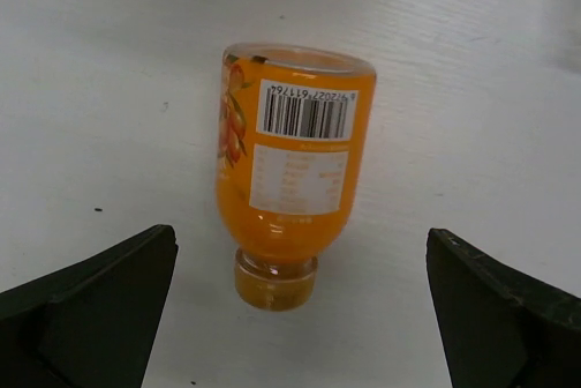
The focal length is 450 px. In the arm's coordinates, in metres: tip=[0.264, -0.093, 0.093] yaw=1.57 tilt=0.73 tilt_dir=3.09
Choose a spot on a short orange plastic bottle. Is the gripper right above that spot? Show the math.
Short orange plastic bottle: at (292, 165)
Where the gripper would land: (297, 219)
Offset right in the picture ~ -0.002 m
Offset up in the picture ~ 0.021 m
Picture right, in the arm's axes = (cos(yaw), sin(yaw)) = (cos(1.57), sin(1.57)) = (0.001, 1.000)
Picture up, in the arm's axes = (-sin(yaw), cos(yaw)) = (-1.000, 0.001)
Move = offset right * picture right + offset up * picture up = -0.002 * (0.001, 1.000) + 0.021 * (-1.000, 0.001) = (-0.021, -0.002) m
Target = tip + move = (0.264, -0.093) + (-0.021, -0.002) = (0.243, -0.095) m
Length of the move = sqrt((-0.021)**2 + (-0.002)**2) = 0.021 m
Lined up (within 0.02 m)? 0.021 >= 0.02, so no
